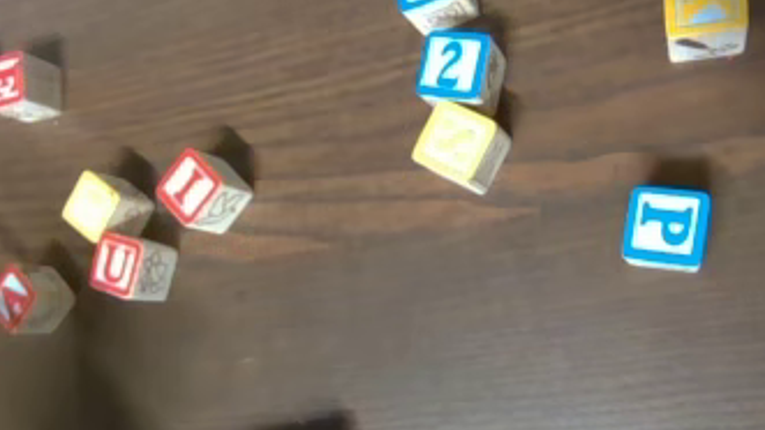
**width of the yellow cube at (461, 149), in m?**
roughly 0.036 m

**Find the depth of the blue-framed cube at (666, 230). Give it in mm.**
roughly 294 mm

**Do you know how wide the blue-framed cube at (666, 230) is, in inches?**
roughly 1.2 in

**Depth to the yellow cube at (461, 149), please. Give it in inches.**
roughly 13.0 in

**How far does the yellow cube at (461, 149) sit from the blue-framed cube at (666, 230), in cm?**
roughly 9.4 cm

